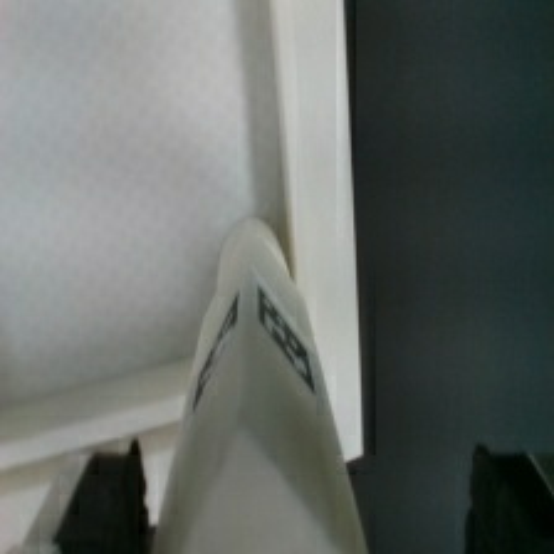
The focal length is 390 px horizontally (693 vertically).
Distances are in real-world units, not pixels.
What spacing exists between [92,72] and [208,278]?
72 millimetres

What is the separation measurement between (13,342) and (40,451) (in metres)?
0.038

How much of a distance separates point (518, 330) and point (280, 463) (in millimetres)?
199

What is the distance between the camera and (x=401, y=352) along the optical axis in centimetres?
21.1

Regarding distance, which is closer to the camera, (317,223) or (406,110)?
(317,223)

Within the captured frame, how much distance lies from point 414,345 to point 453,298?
0.082 feet

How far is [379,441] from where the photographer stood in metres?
0.217

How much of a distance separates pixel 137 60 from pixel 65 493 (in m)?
0.128

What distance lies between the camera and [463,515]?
23.0cm

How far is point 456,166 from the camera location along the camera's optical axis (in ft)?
0.652

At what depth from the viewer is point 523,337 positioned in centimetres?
21.8

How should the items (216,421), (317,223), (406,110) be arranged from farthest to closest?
1. (406,110)
2. (317,223)
3. (216,421)

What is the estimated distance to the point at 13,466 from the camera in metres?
0.169

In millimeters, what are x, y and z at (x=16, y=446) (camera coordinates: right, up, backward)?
(-114, -42, -168)

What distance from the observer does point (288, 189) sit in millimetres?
169

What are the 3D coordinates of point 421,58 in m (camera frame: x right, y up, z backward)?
(0.068, 0.058, -0.189)

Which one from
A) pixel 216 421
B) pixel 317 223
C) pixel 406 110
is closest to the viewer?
pixel 216 421

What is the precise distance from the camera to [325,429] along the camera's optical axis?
0.316ft

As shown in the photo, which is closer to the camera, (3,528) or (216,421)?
(216,421)

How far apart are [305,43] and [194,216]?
7.0 centimetres

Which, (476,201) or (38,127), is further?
(476,201)

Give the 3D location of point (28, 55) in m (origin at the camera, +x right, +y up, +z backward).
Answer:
(-0.109, 0.052, -0.168)

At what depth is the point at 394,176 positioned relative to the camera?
0.643 feet
